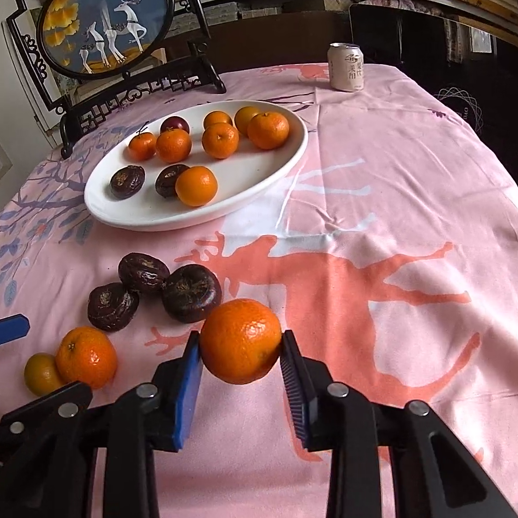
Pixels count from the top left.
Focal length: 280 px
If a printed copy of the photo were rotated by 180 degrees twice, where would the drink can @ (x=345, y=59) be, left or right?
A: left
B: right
B
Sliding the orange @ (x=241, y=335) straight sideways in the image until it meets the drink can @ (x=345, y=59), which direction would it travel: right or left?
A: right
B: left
A
